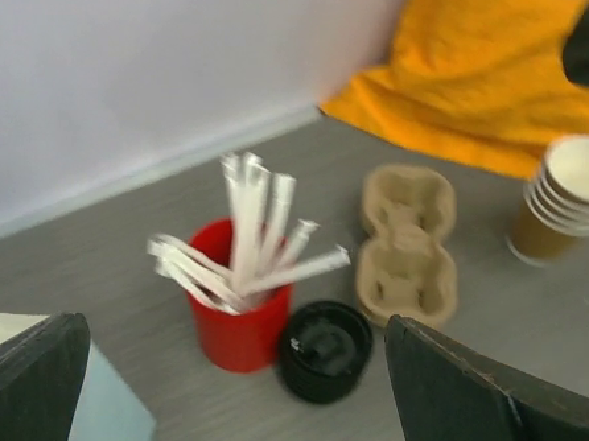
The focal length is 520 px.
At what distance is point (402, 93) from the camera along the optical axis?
750mm

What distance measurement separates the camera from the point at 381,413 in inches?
21.64

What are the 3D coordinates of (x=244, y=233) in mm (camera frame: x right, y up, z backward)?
(-48, -13, -500)

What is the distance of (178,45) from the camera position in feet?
2.109

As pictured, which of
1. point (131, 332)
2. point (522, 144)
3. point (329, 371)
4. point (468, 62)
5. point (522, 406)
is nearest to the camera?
point (522, 406)

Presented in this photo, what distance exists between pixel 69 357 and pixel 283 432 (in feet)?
1.478

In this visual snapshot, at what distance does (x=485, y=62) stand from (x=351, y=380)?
436mm

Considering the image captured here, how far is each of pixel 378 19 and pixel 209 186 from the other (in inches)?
13.45

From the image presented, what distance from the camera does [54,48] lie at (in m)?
0.565

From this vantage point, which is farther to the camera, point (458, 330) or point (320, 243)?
point (320, 243)

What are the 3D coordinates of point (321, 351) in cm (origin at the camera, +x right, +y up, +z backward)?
(2.7, -13.4, -52.4)

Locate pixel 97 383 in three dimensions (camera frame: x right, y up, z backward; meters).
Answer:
(-0.142, -0.117, -0.353)

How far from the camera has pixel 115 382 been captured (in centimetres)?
40.3

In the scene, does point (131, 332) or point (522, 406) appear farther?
point (131, 332)

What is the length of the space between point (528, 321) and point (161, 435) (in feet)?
1.437

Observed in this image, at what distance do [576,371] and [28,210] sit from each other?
2.345 feet

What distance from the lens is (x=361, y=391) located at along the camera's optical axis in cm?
56.3

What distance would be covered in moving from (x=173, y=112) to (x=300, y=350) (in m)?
0.380

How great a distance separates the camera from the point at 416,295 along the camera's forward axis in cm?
61.0

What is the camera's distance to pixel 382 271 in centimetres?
62.2

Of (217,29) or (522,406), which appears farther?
(217,29)

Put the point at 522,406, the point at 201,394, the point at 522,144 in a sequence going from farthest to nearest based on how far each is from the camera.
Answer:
1. the point at 522,144
2. the point at 201,394
3. the point at 522,406

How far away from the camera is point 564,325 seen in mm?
621
